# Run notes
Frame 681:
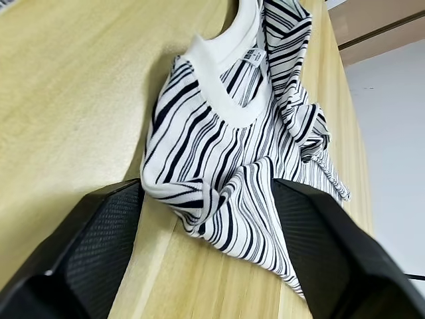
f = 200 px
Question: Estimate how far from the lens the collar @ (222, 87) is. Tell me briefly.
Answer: 14.8cm, roughly.

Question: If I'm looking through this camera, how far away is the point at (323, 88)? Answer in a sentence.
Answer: It's about 40.5cm away.

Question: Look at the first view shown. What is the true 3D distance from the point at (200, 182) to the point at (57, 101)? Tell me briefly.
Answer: Roughly 6.8cm.

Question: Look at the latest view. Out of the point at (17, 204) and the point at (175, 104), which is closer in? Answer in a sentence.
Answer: The point at (17, 204) is closer to the camera.

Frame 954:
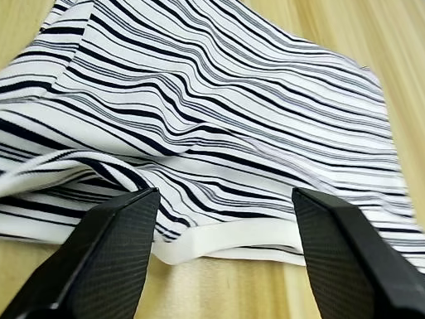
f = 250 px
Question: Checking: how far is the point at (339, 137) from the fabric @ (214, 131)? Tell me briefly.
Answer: 13.6cm or so.

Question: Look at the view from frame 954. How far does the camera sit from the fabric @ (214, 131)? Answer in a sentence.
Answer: The fabric @ (214, 131) sits about 17.1cm away.

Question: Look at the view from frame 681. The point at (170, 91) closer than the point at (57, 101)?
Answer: No

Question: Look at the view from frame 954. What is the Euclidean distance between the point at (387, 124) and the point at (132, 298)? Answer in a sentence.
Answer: It's about 32.6cm.

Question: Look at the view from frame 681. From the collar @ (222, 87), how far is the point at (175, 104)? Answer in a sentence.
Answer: The distance is about 5.0cm.

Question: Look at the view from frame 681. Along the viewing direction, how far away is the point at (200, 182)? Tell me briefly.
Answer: Somewhere near 9.5cm.

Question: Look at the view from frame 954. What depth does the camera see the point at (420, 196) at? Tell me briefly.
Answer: 25.6cm from the camera.

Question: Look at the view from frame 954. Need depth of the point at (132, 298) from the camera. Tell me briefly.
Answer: 7.8cm.

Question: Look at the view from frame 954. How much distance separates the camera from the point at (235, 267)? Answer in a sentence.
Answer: It's about 14.7cm away.

